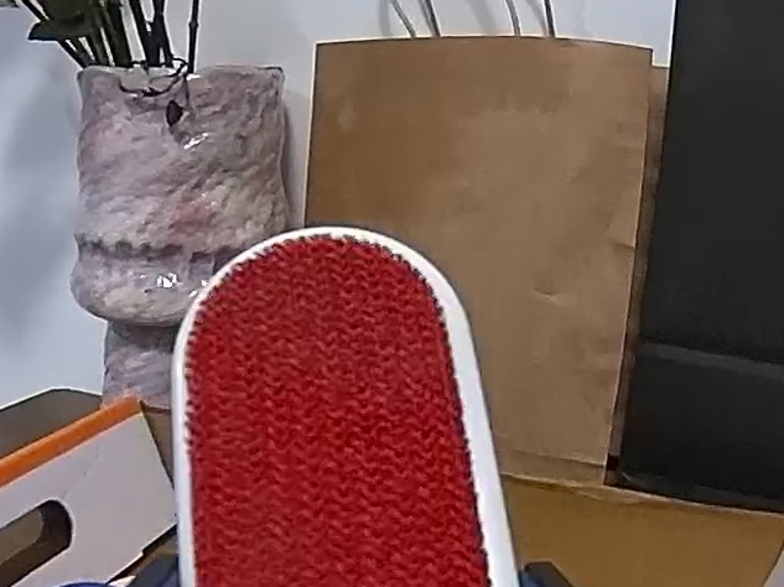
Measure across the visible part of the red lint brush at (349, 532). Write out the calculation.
True size ≈ 4.7 cm
Edges: (181, 544), (506, 521)
Size in pixels = sqrt((506 - 181)^2 + (544 - 521)^2) = 326 px
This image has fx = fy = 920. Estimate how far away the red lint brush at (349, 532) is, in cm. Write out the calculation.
Distance from the camera = focal length * true size / size in pixels = 920 * 4.7 / 326 = 13.3 cm
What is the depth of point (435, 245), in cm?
48.9
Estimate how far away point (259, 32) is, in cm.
57.8
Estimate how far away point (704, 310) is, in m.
0.394
